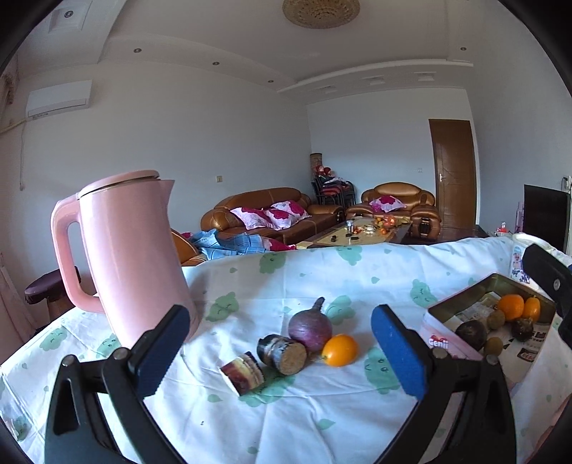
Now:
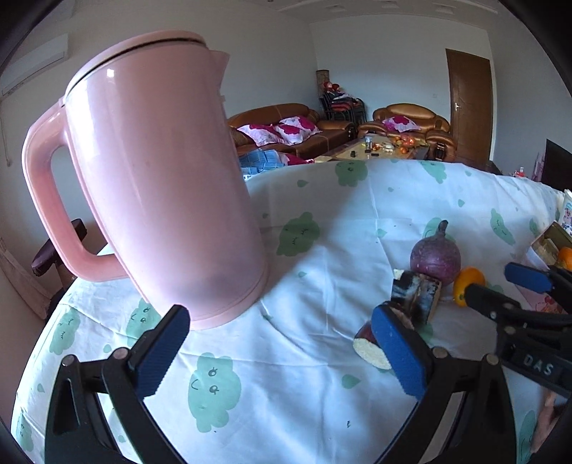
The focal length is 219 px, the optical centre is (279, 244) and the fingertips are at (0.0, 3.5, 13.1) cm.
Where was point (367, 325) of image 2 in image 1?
[226, 365]
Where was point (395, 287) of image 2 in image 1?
[259, 344]
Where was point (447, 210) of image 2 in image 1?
[357, 288]
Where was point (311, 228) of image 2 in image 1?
[233, 303]
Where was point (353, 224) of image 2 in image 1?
[264, 302]
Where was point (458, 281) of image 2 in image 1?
[326, 344]
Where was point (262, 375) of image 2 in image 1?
[166, 384]
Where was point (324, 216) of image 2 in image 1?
[244, 295]
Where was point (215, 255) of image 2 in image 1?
[157, 312]
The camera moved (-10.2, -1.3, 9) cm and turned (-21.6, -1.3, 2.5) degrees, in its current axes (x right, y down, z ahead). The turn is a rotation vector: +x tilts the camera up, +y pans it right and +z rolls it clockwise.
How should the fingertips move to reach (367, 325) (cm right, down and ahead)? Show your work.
Match in image 1: (226, 365)
Lens distortion: too large to triangulate
Estimated depth ≈ 13.3 cm
Right of the camera ≈ 6.0 cm
Down from the camera ≈ 5.5 cm
Offset = (right, down, depth) − fingertips = (6.0, 5.5, 13.3) − (0.0, 3.5, 13.1) = (6.0, 2.0, 0.2) cm
Between the fingers? no
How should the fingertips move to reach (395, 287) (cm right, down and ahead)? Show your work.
Match in image 1: (259, 344)
Lens distortion: too large to triangulate
Estimated depth ≈ 14.8 cm
Right of the camera ≈ 8.8 cm
Down from the camera ≈ 3.3 cm
Offset = (right, down, depth) − fingertips = (8.8, 3.3, 14.8) − (0.0, 3.5, 13.1) = (8.8, -0.2, 1.7) cm
Between the fingers? no
